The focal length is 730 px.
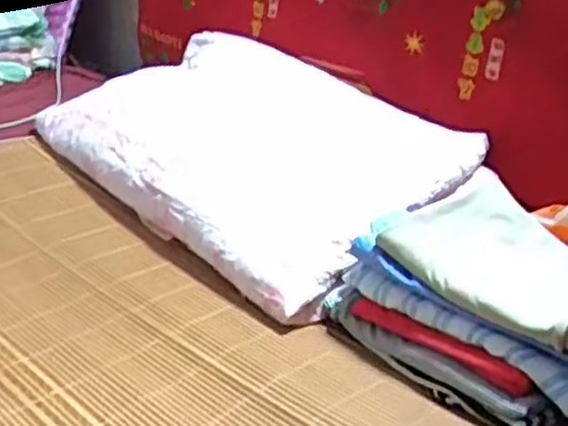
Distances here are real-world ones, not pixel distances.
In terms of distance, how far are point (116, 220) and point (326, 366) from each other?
43.9 cm

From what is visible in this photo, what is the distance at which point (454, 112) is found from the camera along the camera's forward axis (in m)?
1.155

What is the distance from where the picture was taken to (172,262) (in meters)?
0.982

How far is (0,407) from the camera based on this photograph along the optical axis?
2.253 ft

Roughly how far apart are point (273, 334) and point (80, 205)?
43.0 centimetres

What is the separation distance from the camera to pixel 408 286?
0.799m

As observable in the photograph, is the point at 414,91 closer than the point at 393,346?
No

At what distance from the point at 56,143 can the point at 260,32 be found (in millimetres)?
432

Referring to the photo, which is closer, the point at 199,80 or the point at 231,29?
the point at 199,80

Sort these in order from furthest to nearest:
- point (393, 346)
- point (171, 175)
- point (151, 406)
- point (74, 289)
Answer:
point (171, 175), point (74, 289), point (393, 346), point (151, 406)

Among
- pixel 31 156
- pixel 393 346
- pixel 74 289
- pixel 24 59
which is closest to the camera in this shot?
pixel 393 346

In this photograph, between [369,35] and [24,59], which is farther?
[24,59]

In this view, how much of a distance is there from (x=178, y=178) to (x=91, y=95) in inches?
13.68

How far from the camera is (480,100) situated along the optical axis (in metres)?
1.118

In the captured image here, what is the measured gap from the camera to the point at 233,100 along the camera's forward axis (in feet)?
3.867

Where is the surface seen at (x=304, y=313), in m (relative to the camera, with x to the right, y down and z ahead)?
(0.024, 0.119, 0.867)

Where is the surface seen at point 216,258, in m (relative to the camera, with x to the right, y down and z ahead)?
(-0.086, 0.058, 0.924)

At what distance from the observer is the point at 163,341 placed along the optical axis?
0.810m

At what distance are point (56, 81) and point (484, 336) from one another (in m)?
1.134

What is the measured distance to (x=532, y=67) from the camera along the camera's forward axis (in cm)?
104.6

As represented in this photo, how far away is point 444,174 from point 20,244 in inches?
23.05

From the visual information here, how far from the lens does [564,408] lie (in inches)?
26.94

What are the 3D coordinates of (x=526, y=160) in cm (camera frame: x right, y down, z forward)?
(35.5, -7.7, 108.0)
